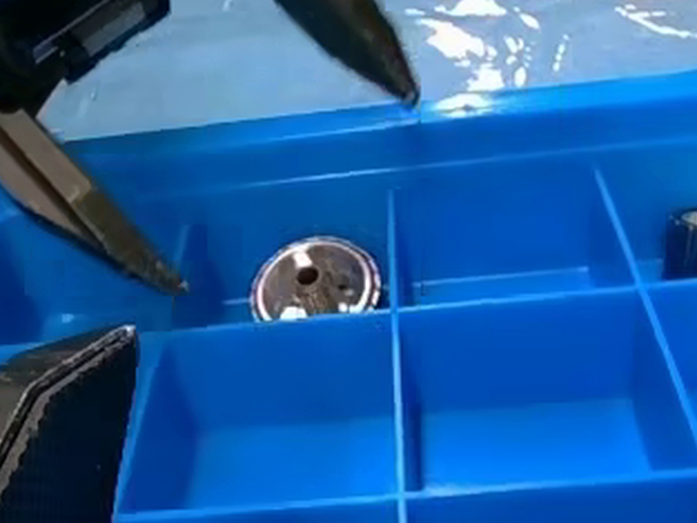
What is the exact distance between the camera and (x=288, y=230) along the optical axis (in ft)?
0.780

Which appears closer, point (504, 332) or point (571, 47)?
point (504, 332)

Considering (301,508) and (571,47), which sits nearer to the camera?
(301,508)

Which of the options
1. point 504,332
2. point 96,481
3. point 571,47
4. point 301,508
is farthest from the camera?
point 571,47

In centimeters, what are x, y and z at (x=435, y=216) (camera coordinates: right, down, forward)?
(2.3, -1.2, 23.4)

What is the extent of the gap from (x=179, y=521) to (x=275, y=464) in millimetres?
44

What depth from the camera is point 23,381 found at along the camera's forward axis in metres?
0.079

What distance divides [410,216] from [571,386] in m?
0.062

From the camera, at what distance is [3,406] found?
0.246ft

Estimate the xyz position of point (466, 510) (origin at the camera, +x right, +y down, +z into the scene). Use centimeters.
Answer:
(2.1, 4.5, 15.7)

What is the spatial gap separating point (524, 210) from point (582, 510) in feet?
0.310

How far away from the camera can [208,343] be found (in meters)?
0.198

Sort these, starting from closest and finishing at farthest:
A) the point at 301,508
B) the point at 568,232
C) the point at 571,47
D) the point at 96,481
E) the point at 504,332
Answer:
1. the point at 96,481
2. the point at 301,508
3. the point at 504,332
4. the point at 568,232
5. the point at 571,47

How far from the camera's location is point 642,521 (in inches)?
6.25

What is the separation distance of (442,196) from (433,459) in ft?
0.227

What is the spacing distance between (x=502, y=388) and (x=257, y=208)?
0.081 m

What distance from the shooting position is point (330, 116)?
0.228m

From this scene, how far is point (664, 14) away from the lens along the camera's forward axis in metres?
0.382

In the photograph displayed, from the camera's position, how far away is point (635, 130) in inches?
8.59

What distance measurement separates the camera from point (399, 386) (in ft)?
0.592

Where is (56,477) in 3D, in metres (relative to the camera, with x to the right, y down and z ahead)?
(-0.025, 0.019, 0.075)

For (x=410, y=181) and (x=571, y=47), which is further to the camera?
(x=571, y=47)

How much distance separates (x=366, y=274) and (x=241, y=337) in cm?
3.9
